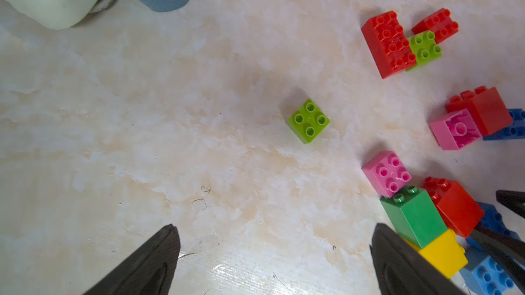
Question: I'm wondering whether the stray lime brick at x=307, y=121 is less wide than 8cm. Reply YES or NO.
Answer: YES

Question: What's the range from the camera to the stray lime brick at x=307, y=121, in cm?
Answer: around 20.3cm

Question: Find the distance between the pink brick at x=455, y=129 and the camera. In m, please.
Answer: around 0.213m

